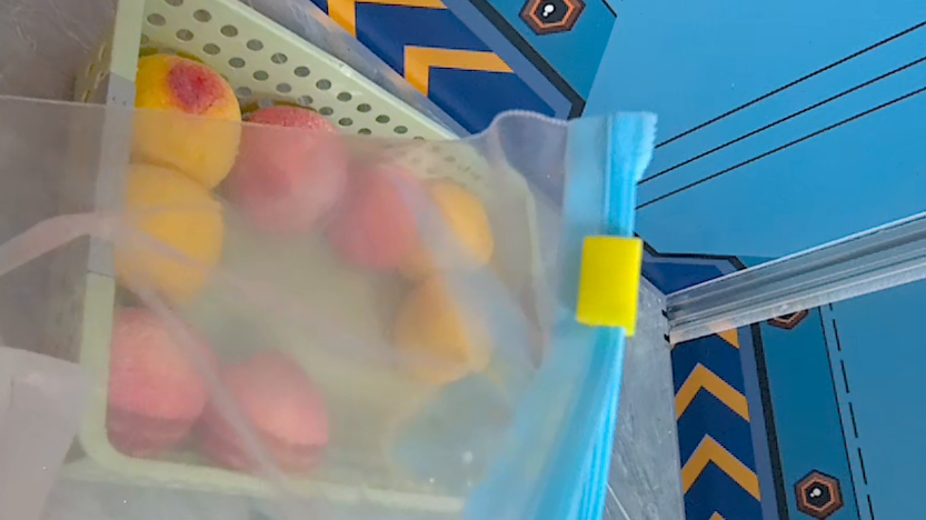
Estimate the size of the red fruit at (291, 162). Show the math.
Physical size ≈ 6.7 cm
Endpoints: (271, 232), (308, 109)
Apparent size = √((308 − 271)² + (232 − 109)²) = 128 px
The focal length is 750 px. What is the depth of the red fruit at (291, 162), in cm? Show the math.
Depth = focal length × physical size / apparent size = 750 × 6.7 / 128 = 39.3 cm
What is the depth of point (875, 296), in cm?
78.1
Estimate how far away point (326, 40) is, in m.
0.528
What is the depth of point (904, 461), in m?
0.716
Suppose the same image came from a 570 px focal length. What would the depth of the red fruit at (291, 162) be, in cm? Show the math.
Depth = focal length × physical size / apparent size = 570 × 6.7 / 128 = 29.8 cm
